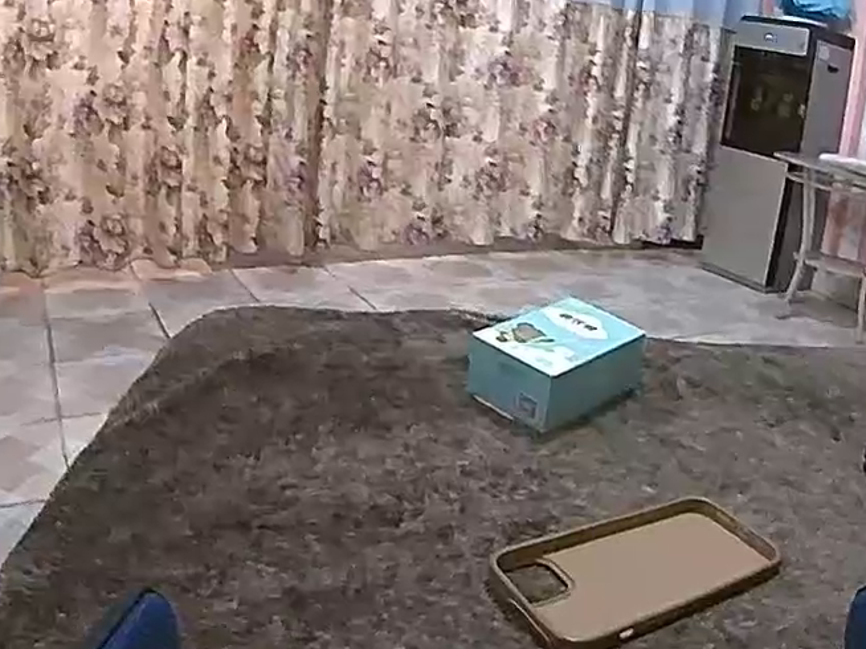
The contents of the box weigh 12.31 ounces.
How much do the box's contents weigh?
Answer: The box's contents weigh 12.31 ounces.
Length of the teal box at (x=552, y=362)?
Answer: Best guess, 128 millimeters.
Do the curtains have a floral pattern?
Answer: Yes, the curtains have a floral pattern.
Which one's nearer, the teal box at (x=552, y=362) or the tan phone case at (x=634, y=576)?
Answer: The tan phone case is the nearer one.
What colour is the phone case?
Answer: The phone case is tan.
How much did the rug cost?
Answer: Can't tell from the photo.
